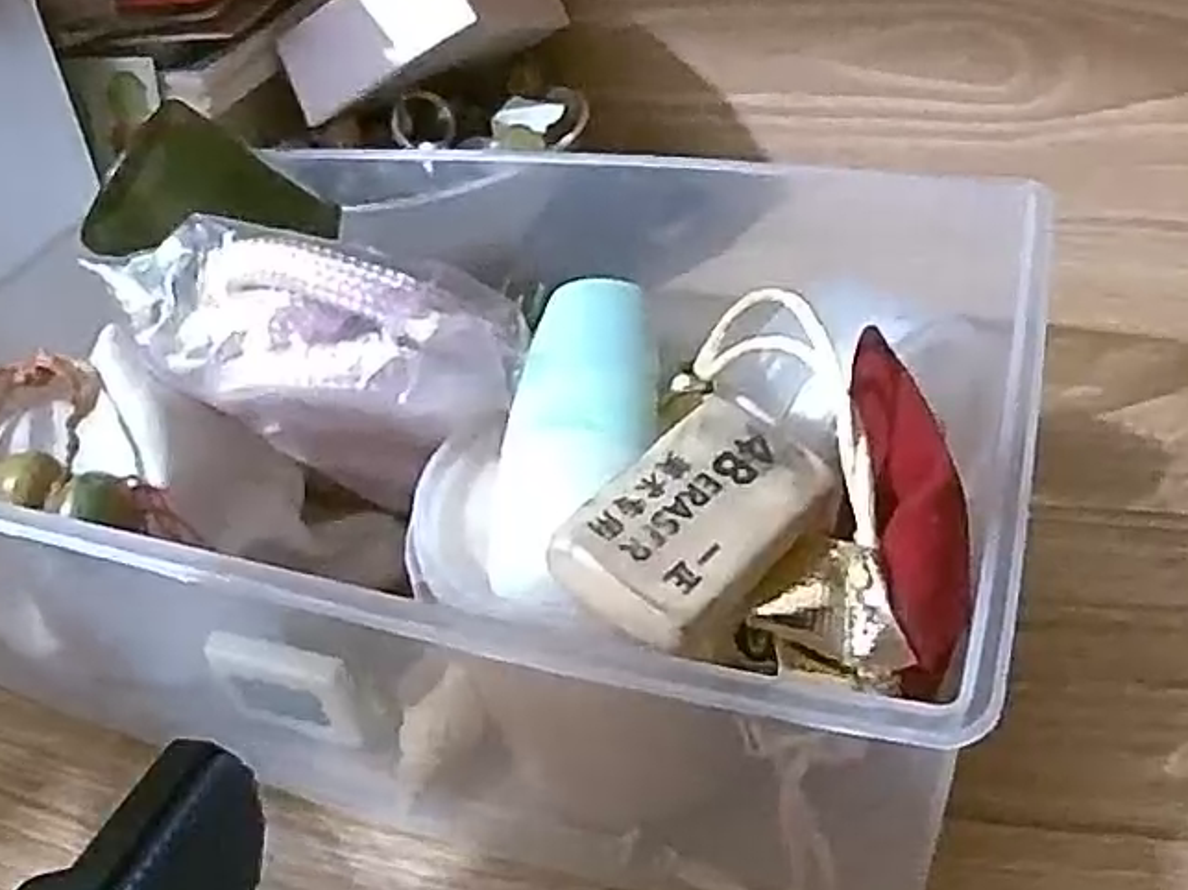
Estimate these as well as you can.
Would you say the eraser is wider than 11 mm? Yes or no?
yes
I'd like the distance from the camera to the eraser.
160 mm
